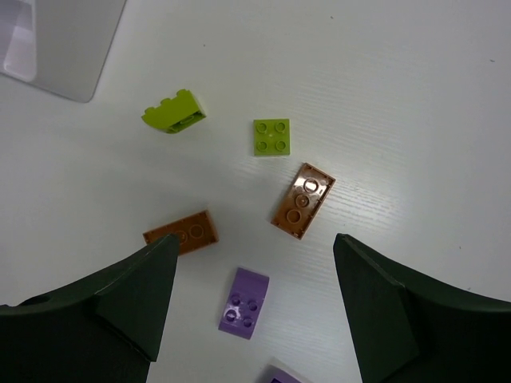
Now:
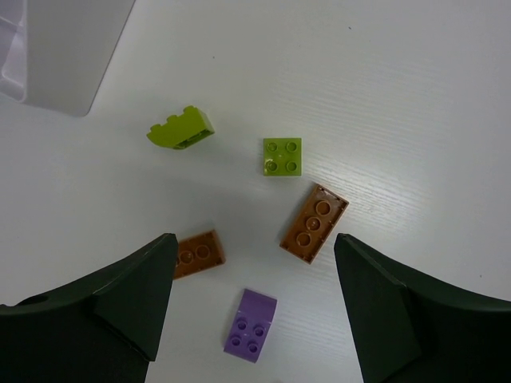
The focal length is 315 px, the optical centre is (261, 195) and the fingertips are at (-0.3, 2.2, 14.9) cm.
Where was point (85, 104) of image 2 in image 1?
[88, 91]
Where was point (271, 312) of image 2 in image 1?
[263, 289]
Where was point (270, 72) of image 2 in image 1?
[259, 58]
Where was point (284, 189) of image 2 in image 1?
[274, 168]
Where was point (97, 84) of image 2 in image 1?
[96, 71]
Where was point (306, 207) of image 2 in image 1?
[295, 186]
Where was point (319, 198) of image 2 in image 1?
[308, 176]
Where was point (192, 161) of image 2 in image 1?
[185, 144]
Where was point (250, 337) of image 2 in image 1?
[244, 313]
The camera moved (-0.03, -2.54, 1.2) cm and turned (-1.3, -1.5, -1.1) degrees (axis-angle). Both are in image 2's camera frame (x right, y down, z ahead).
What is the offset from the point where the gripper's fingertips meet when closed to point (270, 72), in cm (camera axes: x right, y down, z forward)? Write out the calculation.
In image 1: (259, 58)
Lens distortion: small
With the camera's turn undone = (259, 58) rotated by (1.3, 1.5, 1.1) degrees = (270, 49)
Disparity in y = 49 - 72 = -23 px
Pixels from centre = 49 - 195 = -146 px
Depth = (focal length * move down - pixels from centre * move ahead) / disparity = (315 * (-2.54) - (-146) * 1.2) / (-23) = (-800.1 - (-175.2)) / (-23) = -624.9 / (-23) = 27.2 cm
Right of the camera = (x - centre x) * depth / focal length = (270 - 261) * 27.2 / 315 = 0.8 cm
Down from the camera = (y - centre y) * depth / focal length = (72 - 195) * 27.2 / 315 = -10.6 cm
From the fingertips = (right, down, depth) - fingertips = (0.8, -10.6, 27.2) - (-0.3, 2.2, 14.9) = (1.1, -12.8, 12.3) cm
Would the fingertips close on that exact spot? no
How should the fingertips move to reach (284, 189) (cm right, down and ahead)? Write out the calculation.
In image 1: (274, 168)
Lens distortion: small
With the camera's turn undone = (274, 168) rotated by (1.3, 1.5, 1.1) degrees = (283, 161)
Disparity in y = 161 - 189 = -28 px
Pixels from centre = 161 - 195 = -34 px
Depth = (focal length * move down - pixels from centre * move ahead) / disparity = (315 * (-2.54) - (-34) * 1.2) / (-28) = (-800.1 - (-40.8)) / (-28) = -759.3 / (-28) = 27.1 cm
Right of the camera = (x - centre x) * depth / focal length = (284 - 261) * 27.1 / 315 = 2.0 cm
Down from the camera = (y - centre y) * depth / focal length = (189 - 195) * 27.1 / 315 = -0.5 cm
From the fingertips = (right, down, depth) - fingertips = (2.0, -0.5, 27.1) - (-0.3, 2.2, 14.9) = (2.3, -2.7, 12.2) cm
Would the fingertips close on that exact spot? no
